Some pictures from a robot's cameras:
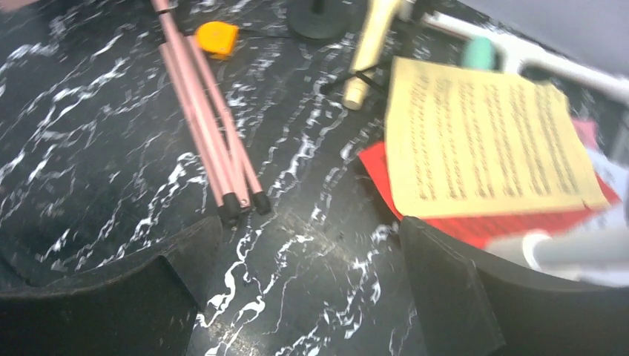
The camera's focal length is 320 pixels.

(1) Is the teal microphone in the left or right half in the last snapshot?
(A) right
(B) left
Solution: A
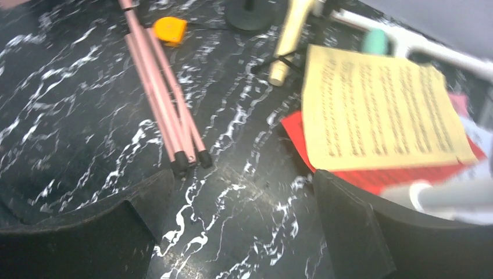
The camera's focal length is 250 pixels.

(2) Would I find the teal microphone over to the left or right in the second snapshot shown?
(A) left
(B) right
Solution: B
